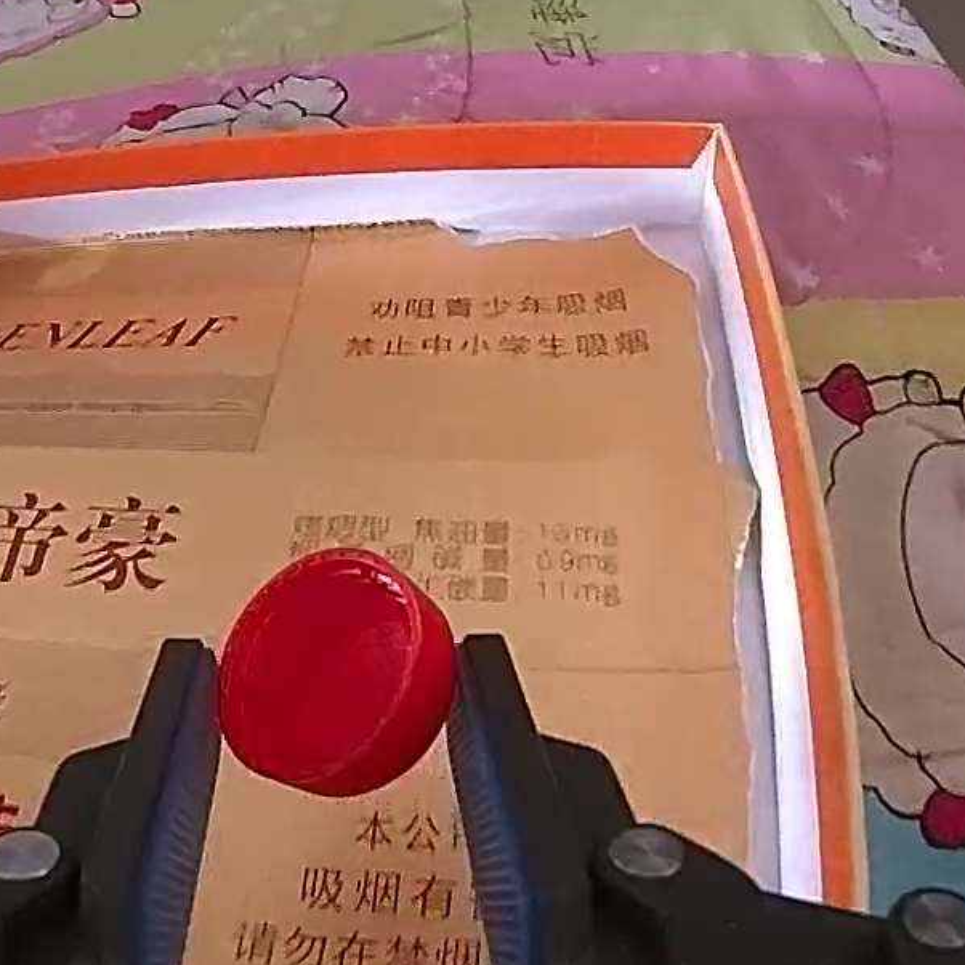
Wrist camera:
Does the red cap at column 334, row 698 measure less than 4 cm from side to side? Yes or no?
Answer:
yes
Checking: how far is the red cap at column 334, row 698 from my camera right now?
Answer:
0.106 m or so.
